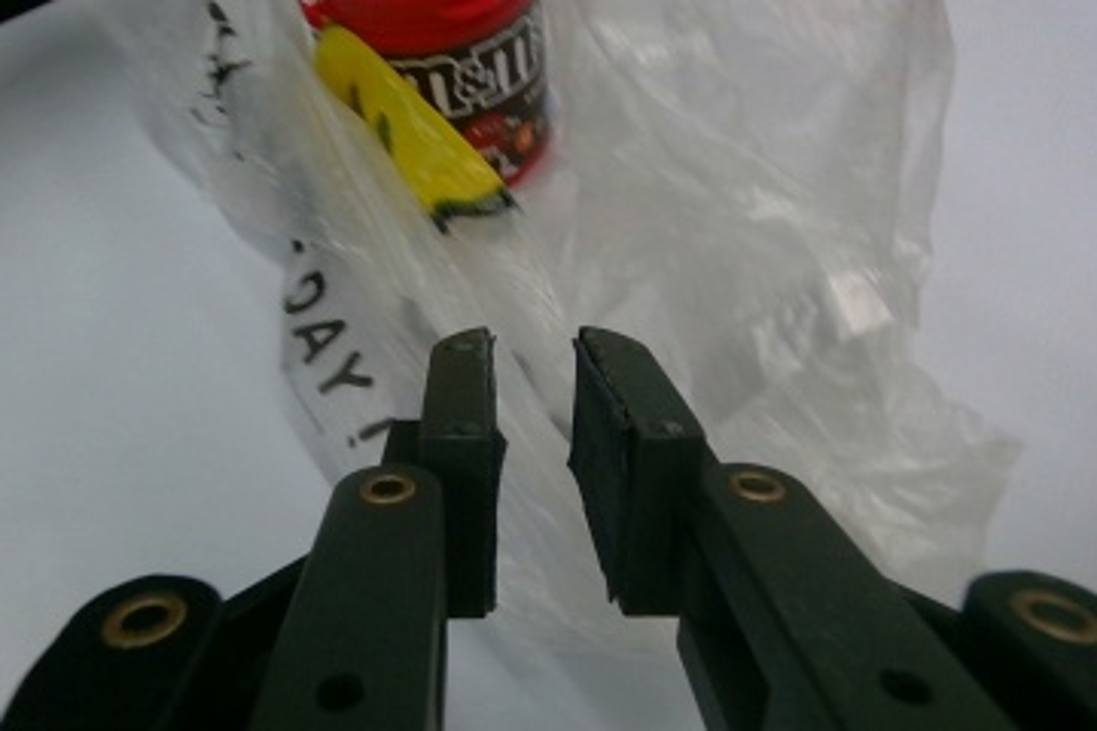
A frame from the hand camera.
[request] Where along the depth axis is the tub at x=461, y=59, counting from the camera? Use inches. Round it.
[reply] Estimated at 7 in.
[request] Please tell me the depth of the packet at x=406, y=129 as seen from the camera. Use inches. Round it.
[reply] About 7 in from the camera.
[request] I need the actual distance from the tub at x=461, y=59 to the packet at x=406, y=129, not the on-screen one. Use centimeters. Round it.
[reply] It comes to 3 cm.
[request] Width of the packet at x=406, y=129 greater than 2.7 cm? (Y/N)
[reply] N.
